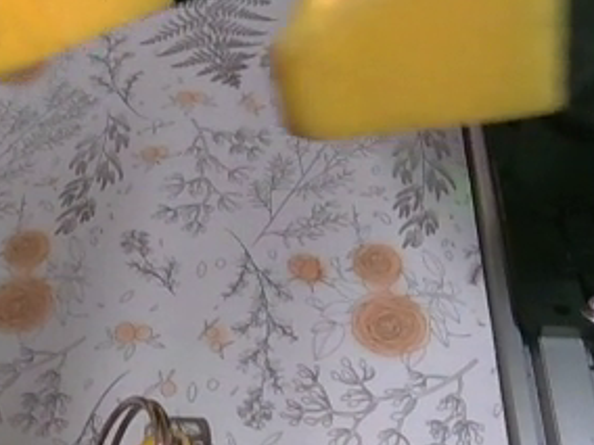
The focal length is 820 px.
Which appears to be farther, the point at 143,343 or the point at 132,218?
the point at 132,218

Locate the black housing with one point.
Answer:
(572, 115)

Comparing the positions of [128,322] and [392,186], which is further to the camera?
[392,186]

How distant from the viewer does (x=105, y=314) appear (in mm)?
438

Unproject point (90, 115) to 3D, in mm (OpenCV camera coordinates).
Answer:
(-141, -73, 548)

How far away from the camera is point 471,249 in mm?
478

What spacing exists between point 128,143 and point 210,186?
0.069 metres

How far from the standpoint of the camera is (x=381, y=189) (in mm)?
508

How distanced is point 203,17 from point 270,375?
1.042 ft

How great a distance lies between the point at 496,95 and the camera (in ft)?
0.377

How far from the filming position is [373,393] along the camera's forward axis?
413 millimetres

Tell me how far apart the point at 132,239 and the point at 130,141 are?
0.281 ft

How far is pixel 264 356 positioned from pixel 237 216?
3.91 inches

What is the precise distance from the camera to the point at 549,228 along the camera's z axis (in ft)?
1.550

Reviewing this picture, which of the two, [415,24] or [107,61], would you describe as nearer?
[415,24]

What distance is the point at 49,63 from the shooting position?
1.932 ft

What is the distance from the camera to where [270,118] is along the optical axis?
54.9 cm

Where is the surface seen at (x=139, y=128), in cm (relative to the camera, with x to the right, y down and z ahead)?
(-10.6, -6.3, 53.9)
